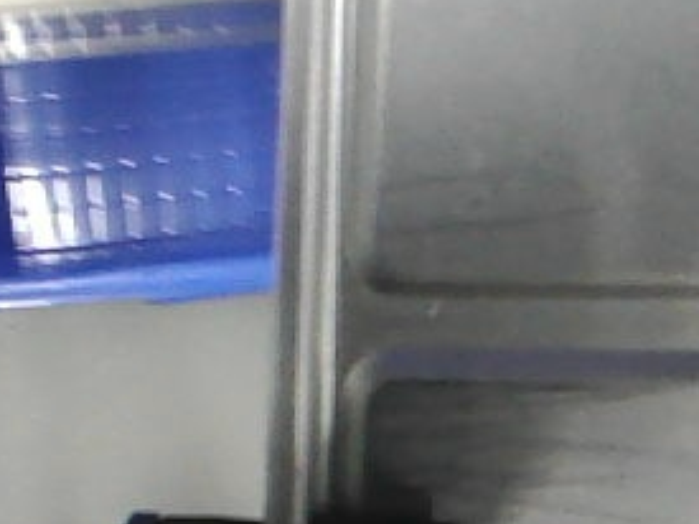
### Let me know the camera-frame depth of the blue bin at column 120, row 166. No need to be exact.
87 centimeters.

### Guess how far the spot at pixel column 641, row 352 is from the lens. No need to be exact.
13 centimeters.

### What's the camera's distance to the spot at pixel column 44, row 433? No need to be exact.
97 centimeters.

